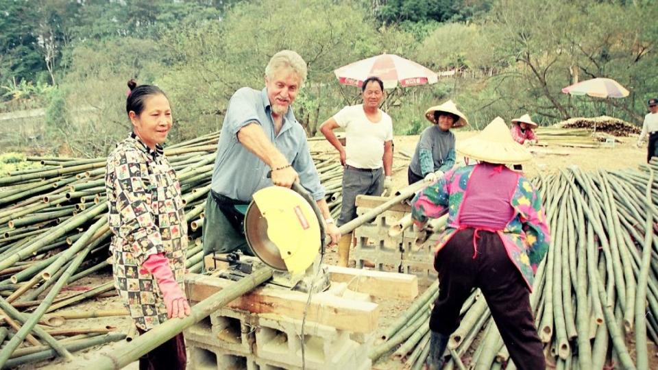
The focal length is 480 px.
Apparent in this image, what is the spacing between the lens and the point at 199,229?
5.04 metres

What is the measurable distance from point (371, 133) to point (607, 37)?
16.4 metres

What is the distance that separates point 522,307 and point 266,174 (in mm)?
1540

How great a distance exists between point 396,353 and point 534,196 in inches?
57.1

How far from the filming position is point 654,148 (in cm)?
888

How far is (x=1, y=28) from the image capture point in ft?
149

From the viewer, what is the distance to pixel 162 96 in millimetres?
2127

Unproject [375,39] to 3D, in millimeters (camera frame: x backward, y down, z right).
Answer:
(-18438, -5575, 1797)

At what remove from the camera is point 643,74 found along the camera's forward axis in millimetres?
16672

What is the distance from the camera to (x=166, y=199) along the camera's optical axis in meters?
2.12

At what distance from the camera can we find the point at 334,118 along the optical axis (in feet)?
15.4

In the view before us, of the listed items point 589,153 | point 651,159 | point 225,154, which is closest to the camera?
point 225,154

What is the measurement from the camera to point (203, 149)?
22.8 ft

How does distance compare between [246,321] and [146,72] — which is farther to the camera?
[146,72]

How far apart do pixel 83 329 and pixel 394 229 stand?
247 cm

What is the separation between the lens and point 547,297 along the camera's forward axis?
357cm

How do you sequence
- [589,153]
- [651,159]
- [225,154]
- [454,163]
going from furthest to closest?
[589,153] > [651,159] > [454,163] > [225,154]

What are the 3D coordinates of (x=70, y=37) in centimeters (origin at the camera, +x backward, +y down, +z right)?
(-4950, -1518, -2652)

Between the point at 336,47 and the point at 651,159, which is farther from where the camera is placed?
the point at 336,47

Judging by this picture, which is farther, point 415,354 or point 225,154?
point 415,354

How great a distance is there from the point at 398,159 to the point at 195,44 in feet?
38.3

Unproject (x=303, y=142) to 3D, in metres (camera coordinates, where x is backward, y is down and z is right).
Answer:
(-2.85, -0.25, -0.15)

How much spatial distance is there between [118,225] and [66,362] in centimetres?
193
